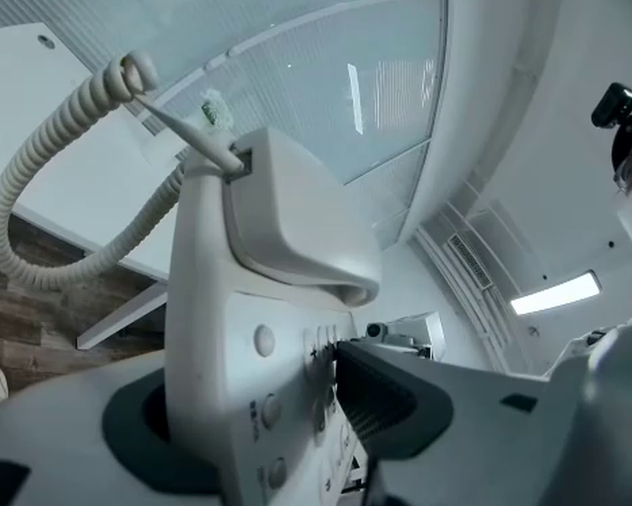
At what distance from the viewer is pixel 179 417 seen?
3.4 cm

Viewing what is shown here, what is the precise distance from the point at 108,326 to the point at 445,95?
220.3 centimetres

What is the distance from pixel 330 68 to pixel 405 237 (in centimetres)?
324.6

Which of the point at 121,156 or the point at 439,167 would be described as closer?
the point at 121,156

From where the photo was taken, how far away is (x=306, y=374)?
73 mm

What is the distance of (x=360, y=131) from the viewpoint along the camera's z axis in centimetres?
111.8

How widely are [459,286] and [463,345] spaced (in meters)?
1.022

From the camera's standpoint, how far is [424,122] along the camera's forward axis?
51.47 inches

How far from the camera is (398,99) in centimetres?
103.3

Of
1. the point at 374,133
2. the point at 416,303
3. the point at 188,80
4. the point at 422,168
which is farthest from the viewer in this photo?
the point at 416,303

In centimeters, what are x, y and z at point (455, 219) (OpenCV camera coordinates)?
(233.8, -53.7, 313.9)

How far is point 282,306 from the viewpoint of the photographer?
0.067 metres

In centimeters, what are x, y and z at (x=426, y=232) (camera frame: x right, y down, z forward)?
(186.2, -34.2, 327.9)

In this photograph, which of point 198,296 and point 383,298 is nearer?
point 198,296

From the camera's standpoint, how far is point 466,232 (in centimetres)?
303.5

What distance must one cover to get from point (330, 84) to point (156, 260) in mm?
995

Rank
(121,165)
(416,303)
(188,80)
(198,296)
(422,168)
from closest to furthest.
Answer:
1. (198,296)
2. (121,165)
3. (188,80)
4. (422,168)
5. (416,303)

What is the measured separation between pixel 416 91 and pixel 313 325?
1536mm

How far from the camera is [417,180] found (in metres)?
2.009

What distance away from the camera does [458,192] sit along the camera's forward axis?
2984 millimetres

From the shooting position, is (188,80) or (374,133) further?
(374,133)

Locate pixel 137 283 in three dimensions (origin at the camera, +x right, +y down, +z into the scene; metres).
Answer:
(-1.055, 0.191, 0.933)

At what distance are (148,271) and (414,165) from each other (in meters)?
2.059
